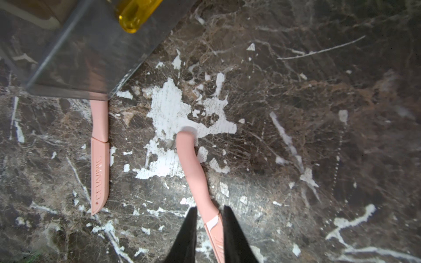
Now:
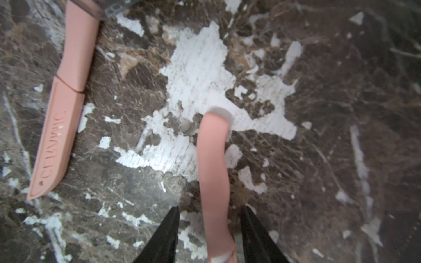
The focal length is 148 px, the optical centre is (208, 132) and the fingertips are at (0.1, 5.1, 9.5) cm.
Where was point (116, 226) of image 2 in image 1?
[145, 219]
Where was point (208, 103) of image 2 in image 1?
[179, 125]
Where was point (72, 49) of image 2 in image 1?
[97, 119]
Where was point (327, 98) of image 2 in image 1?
[249, 100]
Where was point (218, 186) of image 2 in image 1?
[197, 175]
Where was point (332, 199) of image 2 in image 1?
[274, 164]
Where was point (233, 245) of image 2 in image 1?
[218, 210]
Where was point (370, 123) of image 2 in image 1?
[281, 108]
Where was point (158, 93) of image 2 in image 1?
[149, 128]
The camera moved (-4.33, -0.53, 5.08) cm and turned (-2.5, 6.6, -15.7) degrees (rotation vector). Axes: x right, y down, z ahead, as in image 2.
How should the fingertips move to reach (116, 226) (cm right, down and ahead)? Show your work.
In image 1: (145, 219)
Lens distortion: small, but non-square pixels can throw off triangulation
Estimated depth ≈ 10.9 cm
Right of the camera ≈ -6.9 cm
Down from the camera ≈ 6.5 cm
From the fingertips = (right, down, depth) − fingertips = (-6.9, 6.5, 10.9) − (0.1, 5.1, 9.5) = (-7.0, 1.4, 1.4) cm
Between the fingers? no
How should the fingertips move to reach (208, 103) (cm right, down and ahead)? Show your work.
In image 1: (179, 125)
Lens distortion: small
Corrected for the turn = (179, 125) rotated by (2.5, -6.6, 15.7) degrees = (165, 108)
Parallax in x = 165 − 208 = -43 px
Pixels from centre = 165 − 208 = -43 px
Depth = (focal length × move right − pixels from centre × move ahead) / parallax = (148 × (-4.33) − (-43) × 5.08) / (-43) = (-640.84 − (-218.44)) / (-43) = -422.4 / (-43) = 9.8 cm
Right of the camera = (x − centre x) × depth / focal length = (208 − 208) × 9.8 / 148 = 0.0 cm
Down from the camera = (y − centre y) × depth / focal length = (103 − 132) × 9.8 / 148 = -1.9 cm
From the fingertips = (right, down, depth) − fingertips = (0.0, -1.9, 9.8) − (0.1, 5.1, 9.5) = (-0.1, -7.0, 0.3) cm
Between the fingers? no
